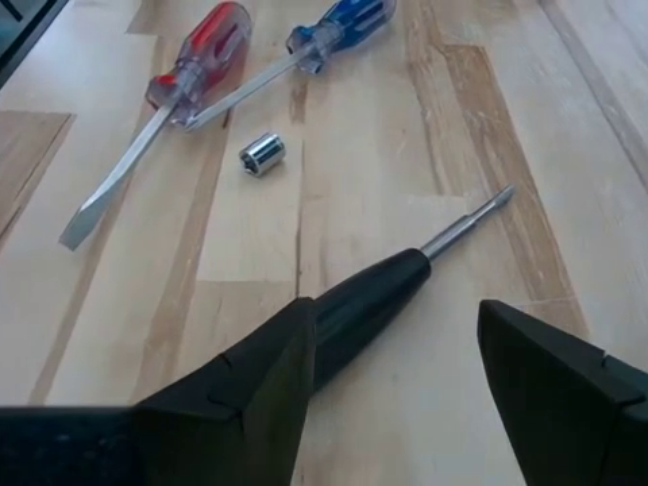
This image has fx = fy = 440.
Q1. Is the black-handled screwdriver @ <359, 305> farther from or closer to the camera than the red screwdriver @ <219, 39>? State which.
A. farther
B. closer
A1. B. closer

Q2. hey, in this photo is the red screwdriver @ <219, 39> on the left or right side of the screwdriver handle @ <323, 39>?
A. left
B. right
A2. A. left

Q3. Does the silver socket @ <261, 155> have to shift right to be in line with the gripper, which stays put?
A. No
B. Yes
A3. B. Yes

Q4. Is the black-handled screwdriver @ <359, 305> farther from the camera or closer to it than the screwdriver handle @ <323, 39>?
A. farther
B. closer
A4. B. closer

Q5. Is the gripper to the right of the black-handled screwdriver @ <359, 305>?
A. Yes
B. No
A5. A. Yes

Q6. To bring the black-handled screwdriver @ <359, 305> over to the red screwdriver @ <219, 39>, does the robot need to move it down or up in the image?
A. up
B. down
A6. A. up

Q7. Assuming the silver socket @ <261, 155> stays put, should the screwdriver handle @ <323, 39> be carried down or up in the picture to reach it?
A. up
B. down
A7. B. down

